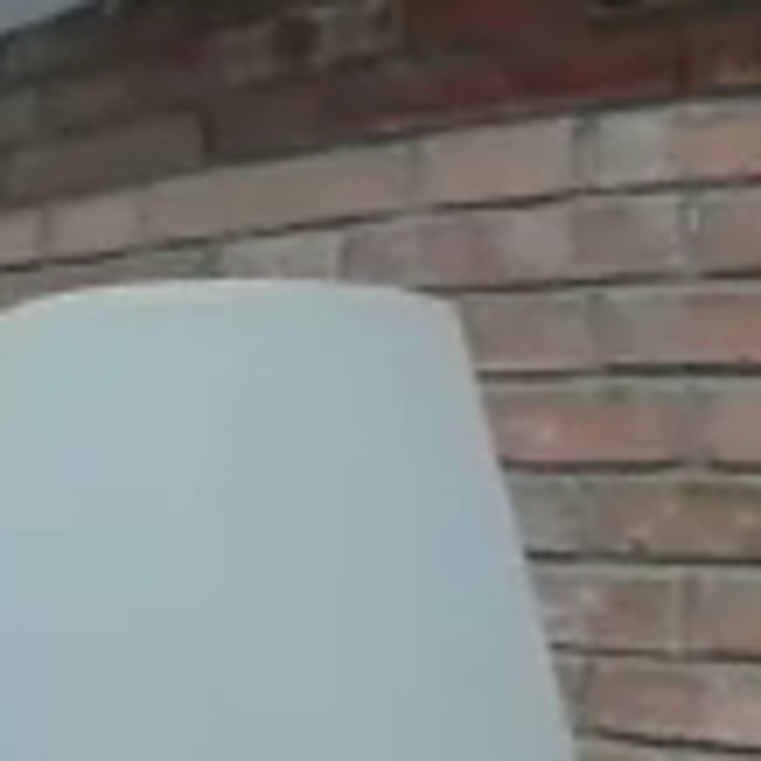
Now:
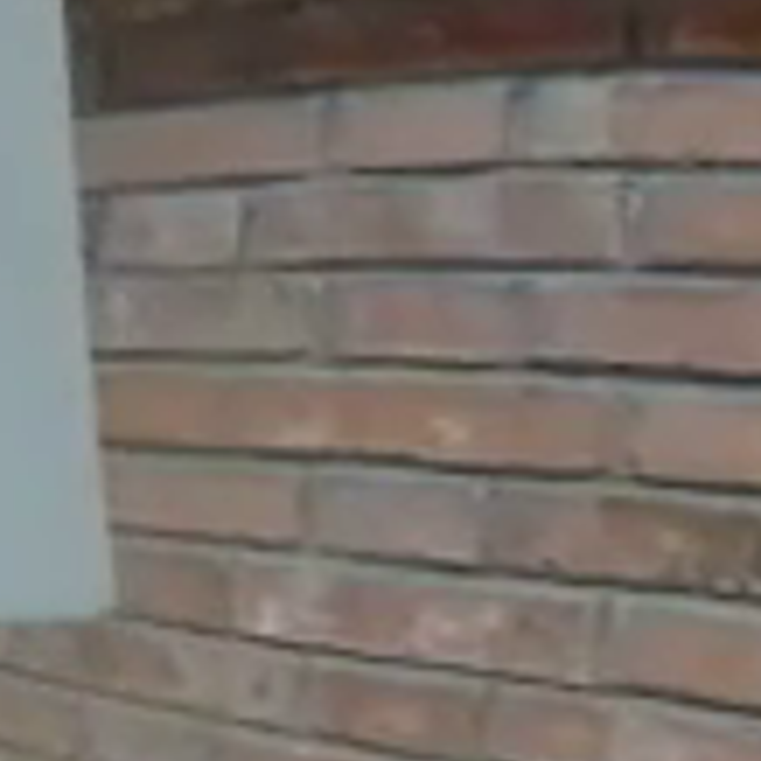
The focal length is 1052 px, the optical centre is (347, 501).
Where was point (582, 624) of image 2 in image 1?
[672, 599]
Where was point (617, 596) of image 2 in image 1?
[702, 572]
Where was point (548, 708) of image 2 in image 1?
[644, 677]
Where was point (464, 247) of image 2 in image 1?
[542, 270]
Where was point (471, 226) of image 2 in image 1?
[547, 250]
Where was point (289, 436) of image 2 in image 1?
hidden
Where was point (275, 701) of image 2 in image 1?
hidden
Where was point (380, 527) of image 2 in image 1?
hidden
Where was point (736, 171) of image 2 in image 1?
out of view
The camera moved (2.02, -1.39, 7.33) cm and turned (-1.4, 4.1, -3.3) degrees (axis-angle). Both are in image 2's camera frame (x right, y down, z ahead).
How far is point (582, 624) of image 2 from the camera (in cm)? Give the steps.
Match in image 1: (672, 599)
Lens distortion: small
Without the rotation = (672, 599) rotated by (1.4, -4.1, 3.3) degrees = (585, 588)
Shift in y = 588 - 624 = -36 px
Pixels from centre = 588 - 501 = 87 px
Depth = (focal length × move down - pixels from centre × move ahead) / shift = (1052 × (-1.39) - 87 × 7.33) / (-36) = (-1462.28 - 637.71) / (-36) = -2099.99 / (-36) = 58.3 cm
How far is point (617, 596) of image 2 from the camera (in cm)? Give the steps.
Match in image 1: (702, 572)
Lens distortion: too large to triangulate
Depth by eye ≈ 57.6 cm
